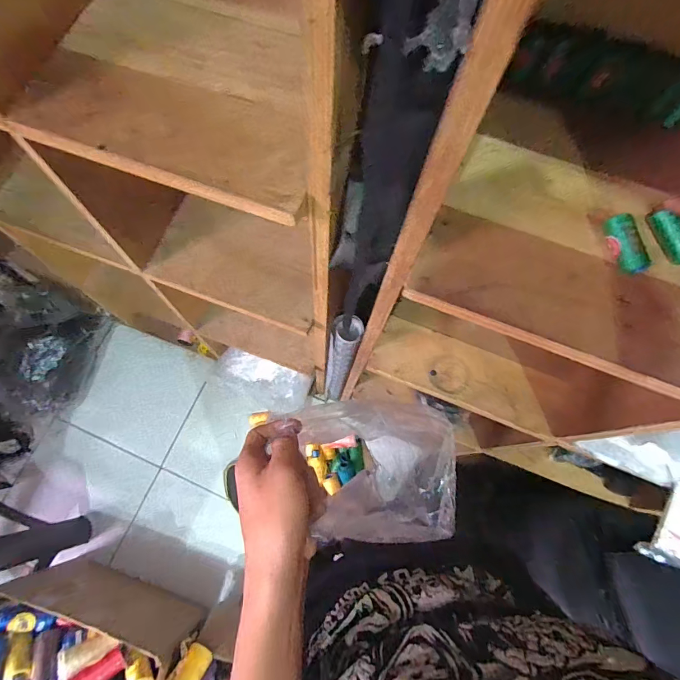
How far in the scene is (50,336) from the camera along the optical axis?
43.03 inches

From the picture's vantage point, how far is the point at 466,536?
0.853m

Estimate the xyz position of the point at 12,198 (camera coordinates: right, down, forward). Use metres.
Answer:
(-0.641, -0.275, 0.735)

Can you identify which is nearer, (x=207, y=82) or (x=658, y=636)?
(x=207, y=82)

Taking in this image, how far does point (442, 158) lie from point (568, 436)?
1.780 feet

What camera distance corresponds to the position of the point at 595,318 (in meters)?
0.384

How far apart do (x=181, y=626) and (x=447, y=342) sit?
984 mm

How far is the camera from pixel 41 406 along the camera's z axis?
1134 millimetres

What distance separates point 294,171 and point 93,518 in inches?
50.93

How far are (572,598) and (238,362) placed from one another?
925mm

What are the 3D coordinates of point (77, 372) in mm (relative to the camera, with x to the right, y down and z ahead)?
(-823, 102, 1176)

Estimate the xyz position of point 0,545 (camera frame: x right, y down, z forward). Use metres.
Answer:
(-0.866, 0.525, 0.934)

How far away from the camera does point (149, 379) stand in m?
1.322

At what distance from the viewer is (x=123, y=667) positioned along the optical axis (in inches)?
28.85

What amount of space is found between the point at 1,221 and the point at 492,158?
0.868m

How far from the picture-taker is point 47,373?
110.6cm

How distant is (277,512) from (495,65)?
0.297 metres

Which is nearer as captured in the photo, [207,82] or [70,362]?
[207,82]

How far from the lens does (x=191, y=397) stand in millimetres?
1358

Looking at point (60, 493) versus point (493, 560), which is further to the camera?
point (60, 493)

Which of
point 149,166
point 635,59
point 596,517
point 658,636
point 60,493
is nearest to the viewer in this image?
point 149,166

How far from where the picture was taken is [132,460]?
50.13 inches

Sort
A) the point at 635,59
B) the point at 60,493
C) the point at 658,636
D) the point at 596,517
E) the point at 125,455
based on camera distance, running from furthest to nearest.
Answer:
1. the point at 125,455
2. the point at 60,493
3. the point at 596,517
4. the point at 658,636
5. the point at 635,59
